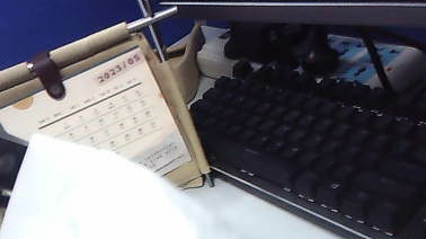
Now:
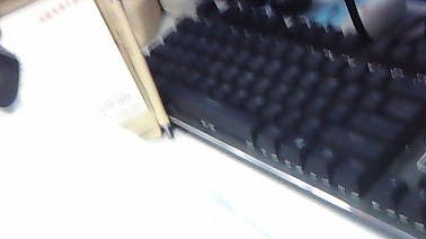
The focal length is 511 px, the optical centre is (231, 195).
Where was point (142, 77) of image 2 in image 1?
[187, 130]
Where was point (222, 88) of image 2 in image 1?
[260, 139]
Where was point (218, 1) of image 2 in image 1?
[253, 64]
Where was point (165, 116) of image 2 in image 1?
[206, 165]
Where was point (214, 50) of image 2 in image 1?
[251, 105]
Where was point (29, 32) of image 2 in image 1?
[90, 90]
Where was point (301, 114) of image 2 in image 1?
[335, 161]
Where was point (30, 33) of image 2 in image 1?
[91, 91]
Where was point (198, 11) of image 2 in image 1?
[235, 72]
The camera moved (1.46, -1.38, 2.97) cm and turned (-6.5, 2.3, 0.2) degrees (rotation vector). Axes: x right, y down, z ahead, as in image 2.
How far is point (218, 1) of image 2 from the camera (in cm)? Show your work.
Same point in image 1: (253, 64)
Lens distortion: small
Corrected for the turn = (253, 64) rotated by (6.5, -2.3, -0.2) degrees = (232, 0)
Disparity in x = 232 - 218 = 14 px
Pixels from centre = 232 - 231 = 1 px
Depth = (focal length × move right - pixels from centre × move ahead) / disparity = (511 × 1.46 - 1 × 2.97) / 14 = (746.06 - 2.97) / 14 = 743.09 / 14 = 53.1 cm
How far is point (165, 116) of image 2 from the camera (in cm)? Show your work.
Same point in image 1: (206, 165)
Lens distortion: small
Corrected for the turn = (206, 165) rotated by (6.5, -2.3, -0.2) degrees = (185, 106)
Disparity in x = 185 - 165 = 20 px
Pixels from centre = 185 - 231 = -46 px
Depth = (focal length × move right - pixels from centre × move ahead) / disparity = (511 × 1.46 - (-46) × 2.97) / 20 = (746.06 - (-136.62)) / 20 = 882.68 / 20 = 44.1 cm
